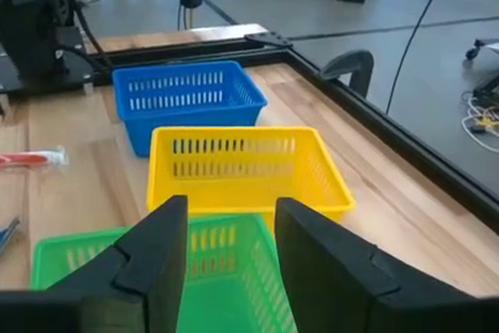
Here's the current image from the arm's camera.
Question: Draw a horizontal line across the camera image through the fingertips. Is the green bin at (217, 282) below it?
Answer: yes

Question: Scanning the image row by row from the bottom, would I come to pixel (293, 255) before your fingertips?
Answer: yes

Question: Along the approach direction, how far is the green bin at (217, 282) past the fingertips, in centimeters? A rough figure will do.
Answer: 15 centimeters

